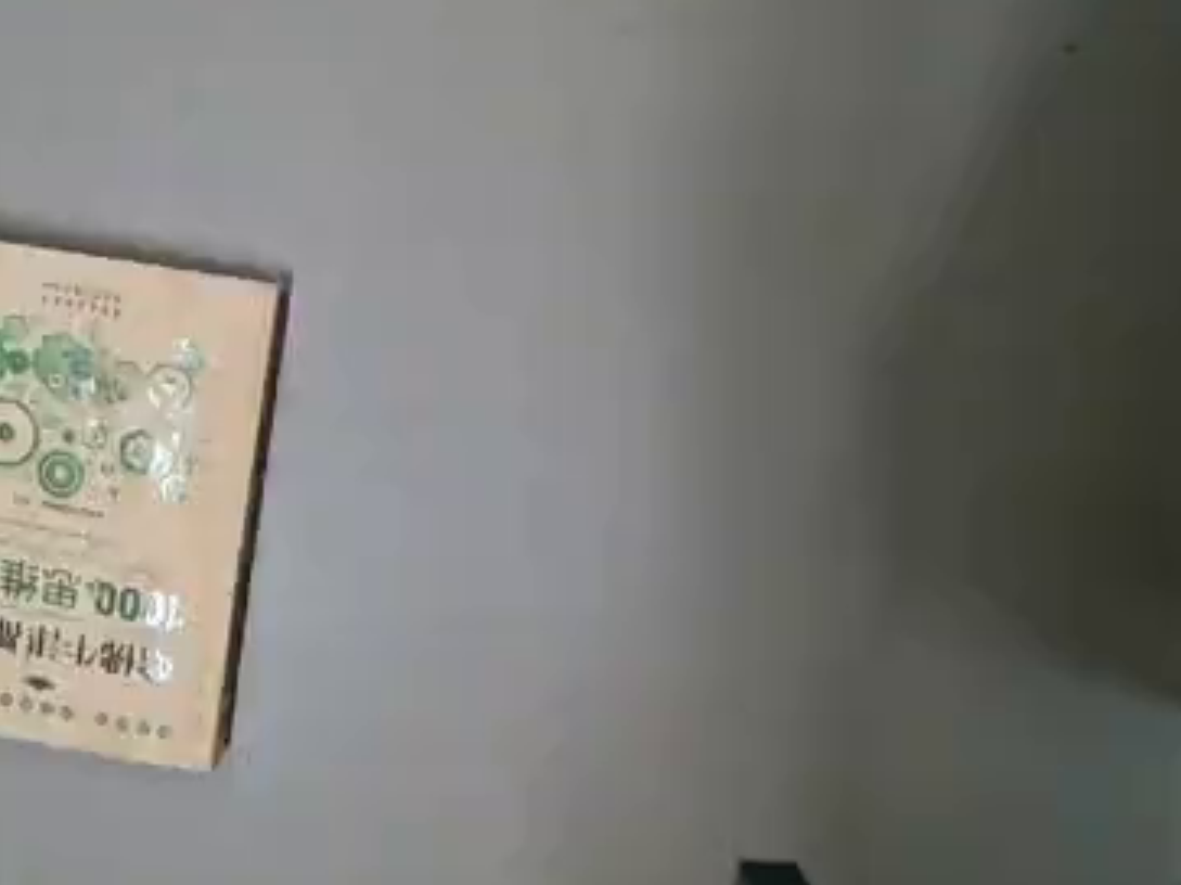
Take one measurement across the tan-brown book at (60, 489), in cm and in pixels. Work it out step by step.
Actual size ~ 23.1 cm
Edge pixels: (29, 741), (89, 257)
Size in pixels = sqrt((89 - 29)**2 + (741 - 257)**2) = 488 px
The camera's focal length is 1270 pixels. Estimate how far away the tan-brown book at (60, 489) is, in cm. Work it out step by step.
Distance = focal length * actual size / size in pixels = 1270 * 23.1 / 488 = 60.1 cm
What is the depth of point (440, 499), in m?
0.575
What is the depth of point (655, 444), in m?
0.565
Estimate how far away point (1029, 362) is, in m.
0.549
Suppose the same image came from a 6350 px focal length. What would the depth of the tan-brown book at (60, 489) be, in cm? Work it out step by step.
Distance = focal length * actual size / size in pixels = 6350 * 23.1 / 488 = 300.6 cm
